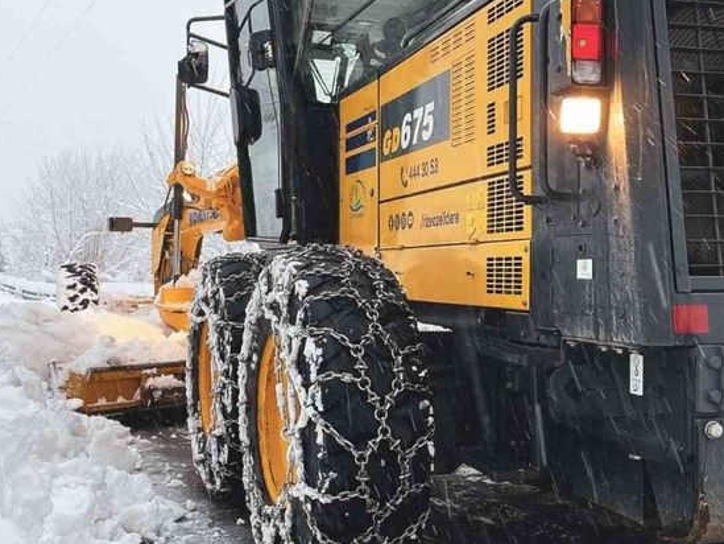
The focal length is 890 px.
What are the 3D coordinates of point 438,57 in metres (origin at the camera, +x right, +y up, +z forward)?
(0.32, 0.91, 3.86)

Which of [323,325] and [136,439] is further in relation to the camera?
[136,439]

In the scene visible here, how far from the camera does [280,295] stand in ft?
11.8

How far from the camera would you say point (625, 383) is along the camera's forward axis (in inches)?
118

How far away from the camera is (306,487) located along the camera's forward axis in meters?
3.23

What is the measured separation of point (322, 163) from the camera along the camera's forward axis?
5038 millimetres

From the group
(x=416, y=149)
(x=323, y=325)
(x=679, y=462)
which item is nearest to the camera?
(x=679, y=462)

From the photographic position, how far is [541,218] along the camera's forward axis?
3.16 metres

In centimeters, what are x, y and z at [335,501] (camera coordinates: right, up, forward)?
(-9, -81, 317)

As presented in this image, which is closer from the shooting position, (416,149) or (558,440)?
(558,440)

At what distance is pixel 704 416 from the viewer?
2.75m

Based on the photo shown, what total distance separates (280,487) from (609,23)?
2310mm

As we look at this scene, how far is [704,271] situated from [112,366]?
4.68m

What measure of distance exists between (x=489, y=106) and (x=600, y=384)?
1127 mm

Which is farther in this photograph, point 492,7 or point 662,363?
point 492,7

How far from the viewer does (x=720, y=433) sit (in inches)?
108

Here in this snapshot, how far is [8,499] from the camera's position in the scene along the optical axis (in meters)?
3.44

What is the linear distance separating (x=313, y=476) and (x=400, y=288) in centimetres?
81

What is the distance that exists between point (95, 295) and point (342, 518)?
6.24 meters

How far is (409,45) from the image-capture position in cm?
424

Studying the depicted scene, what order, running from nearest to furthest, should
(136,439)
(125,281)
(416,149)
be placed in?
(416,149)
(136,439)
(125,281)

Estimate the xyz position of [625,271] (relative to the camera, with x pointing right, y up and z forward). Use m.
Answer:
(0.81, 0.00, 2.81)

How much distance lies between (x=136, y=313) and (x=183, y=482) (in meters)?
3.34
